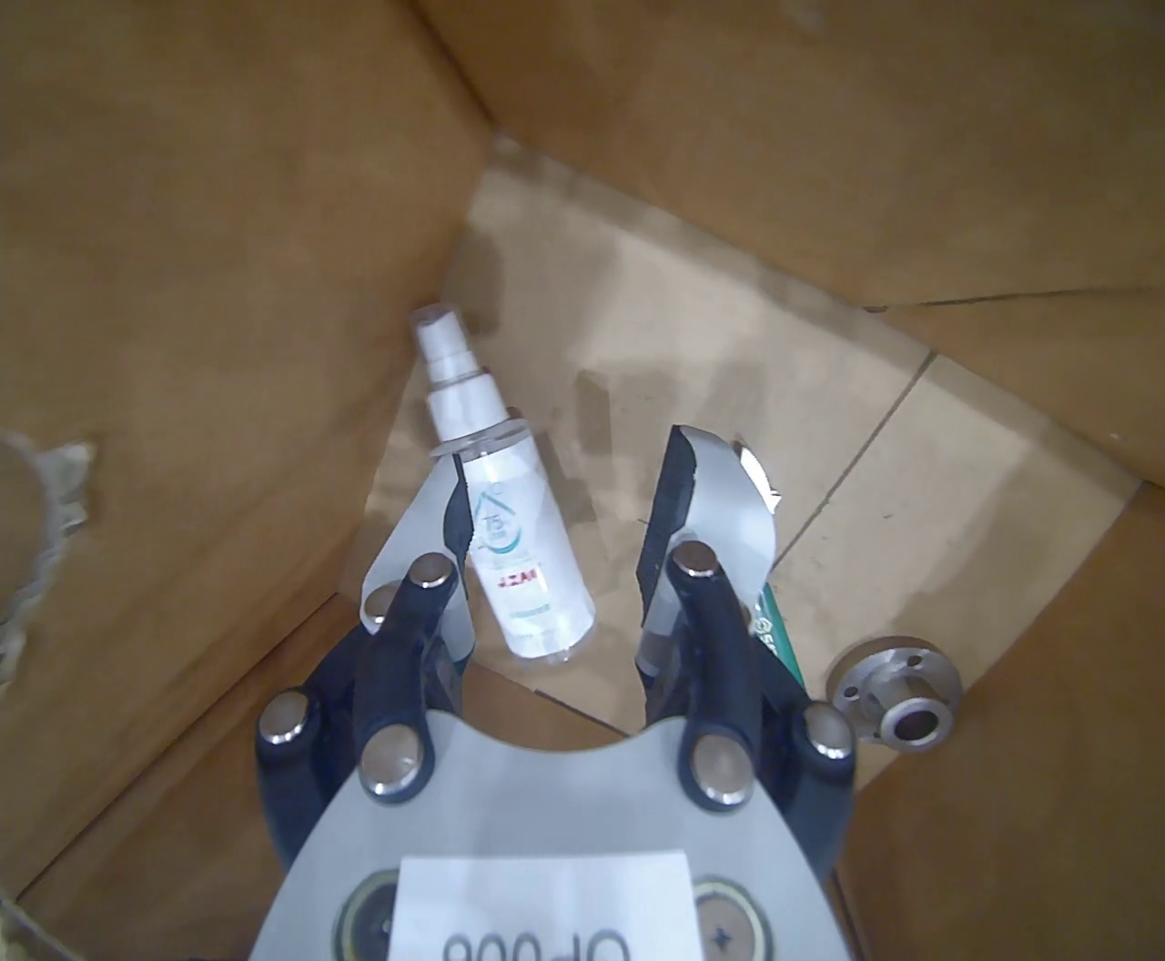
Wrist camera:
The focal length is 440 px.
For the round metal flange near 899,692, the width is 54 millimeters.
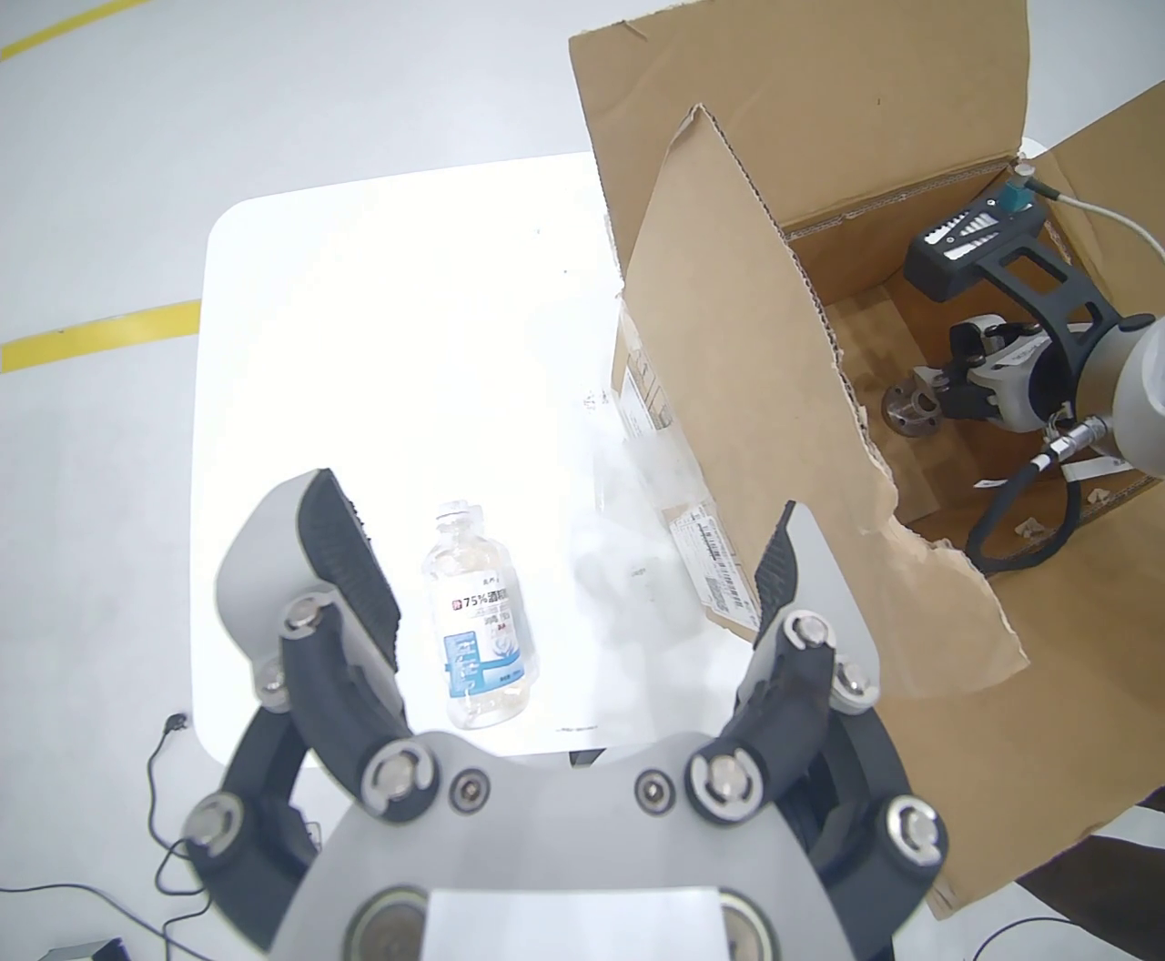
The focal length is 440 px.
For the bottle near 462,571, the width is 62 millimeters.
